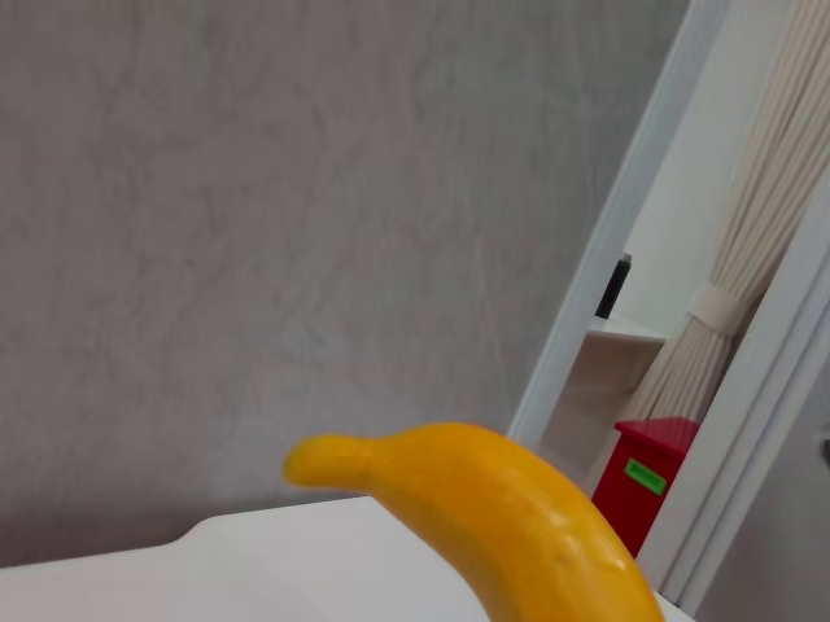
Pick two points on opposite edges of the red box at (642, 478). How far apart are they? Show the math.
Physical size ≈ 12.1 cm
Edges: (609, 462), (666, 490)
Size in pixels = √((666 − 609)² + (490 − 462)²) = 64 px
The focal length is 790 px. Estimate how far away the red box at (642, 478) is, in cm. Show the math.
Distance = focal length × physical size / size in pixels = 790 × 12.1 / 64 = 149.4 cm
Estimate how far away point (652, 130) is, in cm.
72.3
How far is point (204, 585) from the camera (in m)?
0.488
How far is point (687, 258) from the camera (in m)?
1.869
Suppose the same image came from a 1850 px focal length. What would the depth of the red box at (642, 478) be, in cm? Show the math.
Distance = focal length × physical size / size in pixels = 1850 × 12.1 / 64 = 349.8 cm
